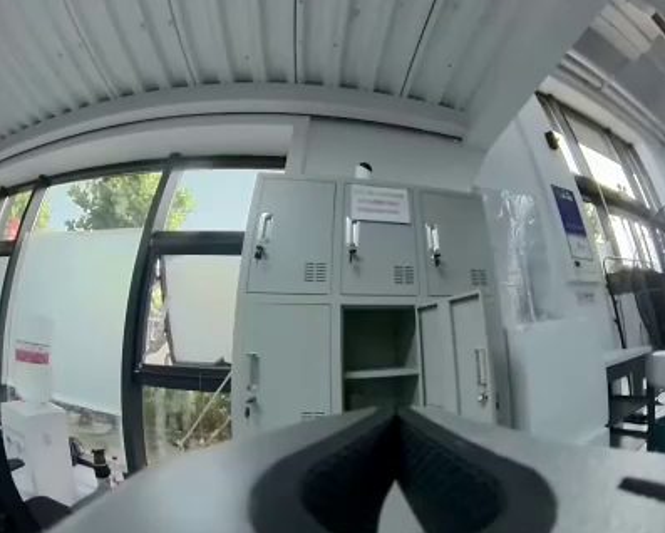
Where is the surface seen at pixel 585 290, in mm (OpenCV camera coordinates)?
(1842, 161, 1267)

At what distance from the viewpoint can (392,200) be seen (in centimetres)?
90.1

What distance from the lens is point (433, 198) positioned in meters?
0.912

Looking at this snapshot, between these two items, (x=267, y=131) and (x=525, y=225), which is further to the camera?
(x=267, y=131)

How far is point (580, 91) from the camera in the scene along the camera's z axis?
7.632ft

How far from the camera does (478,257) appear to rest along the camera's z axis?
83.4cm

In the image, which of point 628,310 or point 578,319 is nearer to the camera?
point 578,319

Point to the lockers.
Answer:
(366,304)

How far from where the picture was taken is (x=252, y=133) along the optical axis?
1.646 metres

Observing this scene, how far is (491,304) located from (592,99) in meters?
4.883

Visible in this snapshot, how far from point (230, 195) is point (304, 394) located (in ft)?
5.102

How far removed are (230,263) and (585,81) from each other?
5619 mm

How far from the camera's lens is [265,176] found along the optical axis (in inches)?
36.25

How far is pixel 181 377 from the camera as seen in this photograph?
1.344 meters

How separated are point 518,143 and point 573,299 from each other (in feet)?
4.696

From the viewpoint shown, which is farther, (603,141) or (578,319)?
(603,141)

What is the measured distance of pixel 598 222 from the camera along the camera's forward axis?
1906 mm

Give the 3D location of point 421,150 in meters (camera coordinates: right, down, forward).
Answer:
(0.573, -0.812, 1.576)
